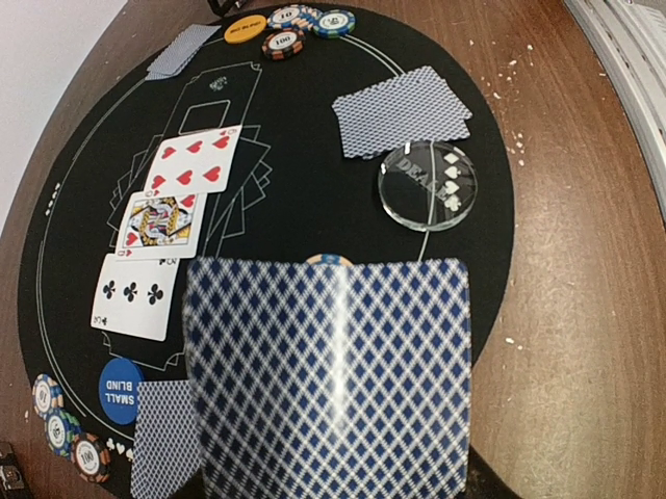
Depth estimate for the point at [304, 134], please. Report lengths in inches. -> 9.5 in
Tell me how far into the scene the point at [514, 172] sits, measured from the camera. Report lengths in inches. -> 8.0 in
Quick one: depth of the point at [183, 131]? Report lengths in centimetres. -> 27.3 cm
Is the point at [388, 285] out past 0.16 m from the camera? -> no
